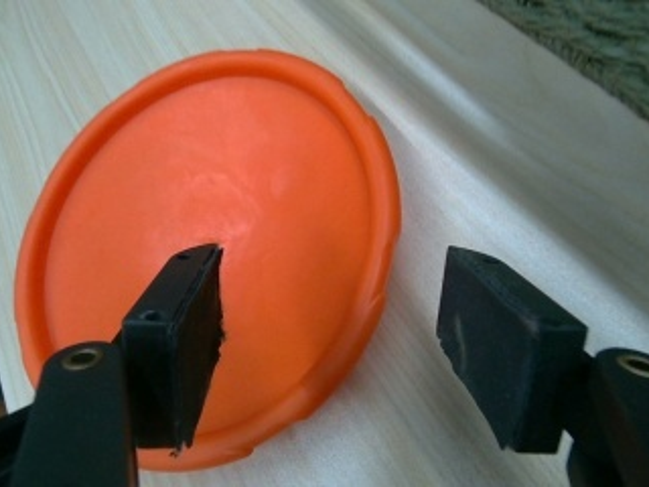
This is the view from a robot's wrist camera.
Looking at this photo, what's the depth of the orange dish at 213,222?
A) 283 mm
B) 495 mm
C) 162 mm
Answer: C
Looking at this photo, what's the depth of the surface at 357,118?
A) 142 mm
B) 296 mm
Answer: A
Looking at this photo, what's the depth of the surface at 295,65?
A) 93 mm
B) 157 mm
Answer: B
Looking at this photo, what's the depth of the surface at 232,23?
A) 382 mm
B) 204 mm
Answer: B
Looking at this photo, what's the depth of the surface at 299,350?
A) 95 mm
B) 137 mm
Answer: B
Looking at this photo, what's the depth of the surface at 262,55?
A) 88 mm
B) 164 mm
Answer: B
